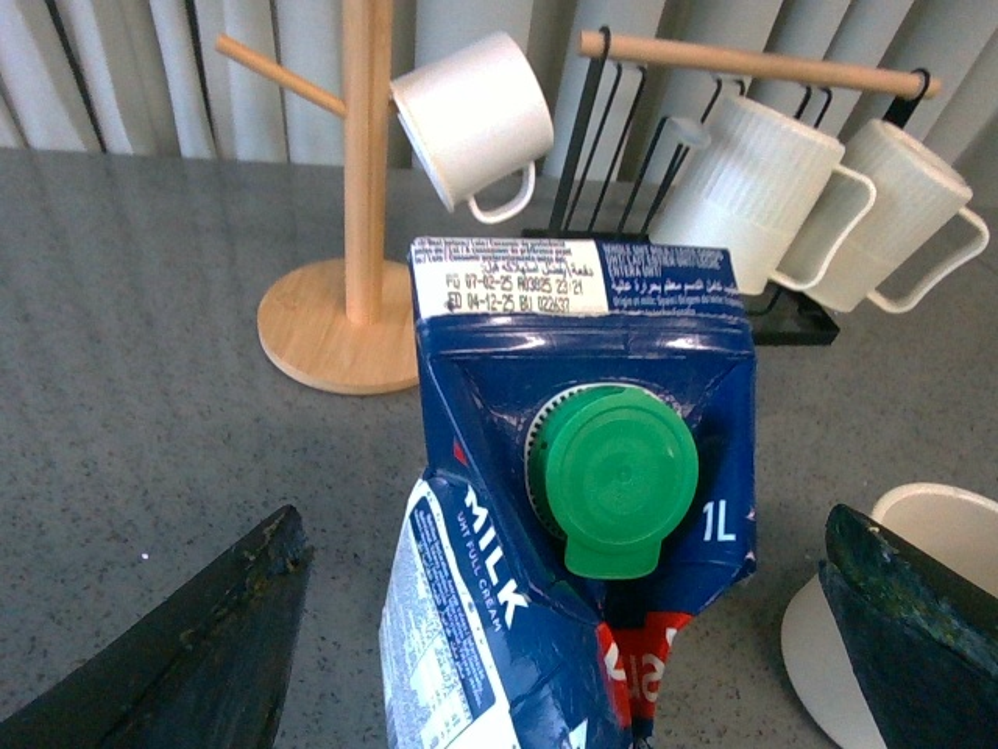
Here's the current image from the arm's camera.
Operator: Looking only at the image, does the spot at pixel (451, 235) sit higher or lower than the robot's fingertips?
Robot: higher
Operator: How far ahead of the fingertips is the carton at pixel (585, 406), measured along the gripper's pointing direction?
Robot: approximately 13 mm
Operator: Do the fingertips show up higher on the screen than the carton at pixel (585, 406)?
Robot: no
